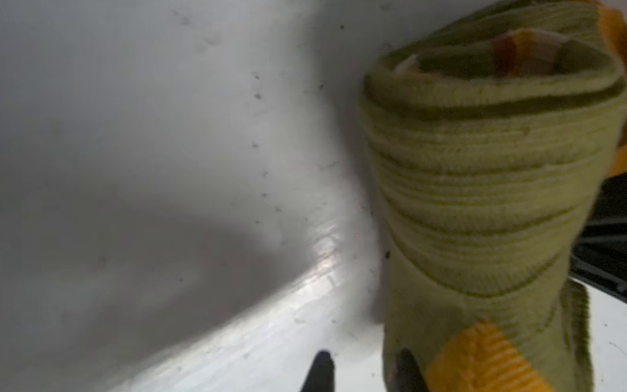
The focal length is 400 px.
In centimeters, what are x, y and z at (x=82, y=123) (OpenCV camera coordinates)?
(-5.1, -1.6, 9.4)

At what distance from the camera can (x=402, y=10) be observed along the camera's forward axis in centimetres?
10.6

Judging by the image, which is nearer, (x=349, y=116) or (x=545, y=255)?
(x=545, y=255)

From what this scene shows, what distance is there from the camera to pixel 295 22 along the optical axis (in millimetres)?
100

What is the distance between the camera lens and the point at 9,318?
10.2cm

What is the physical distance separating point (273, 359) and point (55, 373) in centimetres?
5.3

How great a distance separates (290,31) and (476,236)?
0.065 meters

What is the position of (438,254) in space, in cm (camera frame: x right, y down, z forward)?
(2.9, 1.2, 9.2)

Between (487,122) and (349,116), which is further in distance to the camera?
(349,116)

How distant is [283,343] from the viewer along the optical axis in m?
0.127

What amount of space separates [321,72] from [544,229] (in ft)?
0.216

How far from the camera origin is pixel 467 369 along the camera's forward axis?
9.5 centimetres

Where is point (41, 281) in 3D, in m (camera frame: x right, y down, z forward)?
(-0.061, 0.017, 0.102)

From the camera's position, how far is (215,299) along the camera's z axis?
0.117 meters

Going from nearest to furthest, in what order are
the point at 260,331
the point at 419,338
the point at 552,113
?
1. the point at 552,113
2. the point at 419,338
3. the point at 260,331

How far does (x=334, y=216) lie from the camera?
120 mm

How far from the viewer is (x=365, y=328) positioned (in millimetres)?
136

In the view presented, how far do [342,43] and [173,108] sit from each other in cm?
4.5

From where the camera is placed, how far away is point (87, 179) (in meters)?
0.098

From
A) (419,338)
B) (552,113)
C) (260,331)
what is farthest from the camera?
(260,331)

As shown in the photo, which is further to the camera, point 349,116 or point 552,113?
point 349,116

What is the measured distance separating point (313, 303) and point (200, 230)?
1.60 inches

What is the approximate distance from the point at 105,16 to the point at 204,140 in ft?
0.107
